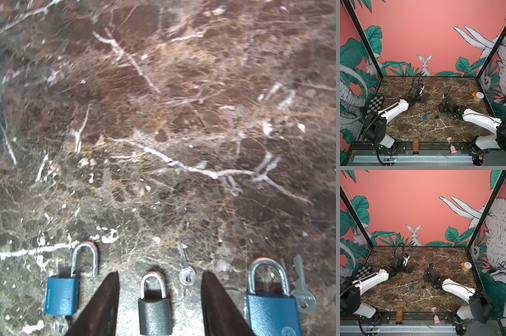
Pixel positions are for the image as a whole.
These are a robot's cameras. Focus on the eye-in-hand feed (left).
Question: Tell the distance of the fingers tips to the grey padlock near (155, 314).
Answer: 11.3 cm.

Question: Is the arm lined up on the loose small key near (187, 273), give or take 4 cm?
Answer: Nope.

Question: How much left-right adjustment before the fingers are lined up with the small blue padlock near (63, 293)?
Answer: 10.3 cm to the left.

Question: Does the larger blue padlock near (273, 311) lie closer than 30 cm to the tips of the claw?
Answer: Yep.

Question: The small blue padlock near (63, 293) - up or down from the gripper's centerline in the wrist image?
Answer: Down.

Question: Checking: how far is the small blue padlock near (63, 293) from my camera right now?
Answer: 20.8 cm.

